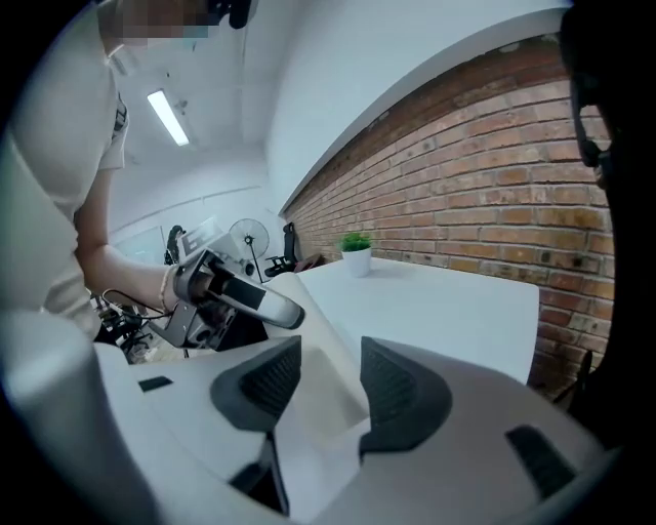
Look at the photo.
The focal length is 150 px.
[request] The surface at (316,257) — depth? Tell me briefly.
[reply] Depth: 1.73 meters.
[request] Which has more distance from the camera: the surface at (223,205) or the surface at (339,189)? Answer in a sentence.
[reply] My answer is the surface at (223,205).
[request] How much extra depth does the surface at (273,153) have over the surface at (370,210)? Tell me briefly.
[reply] 1.31 meters, approximately.
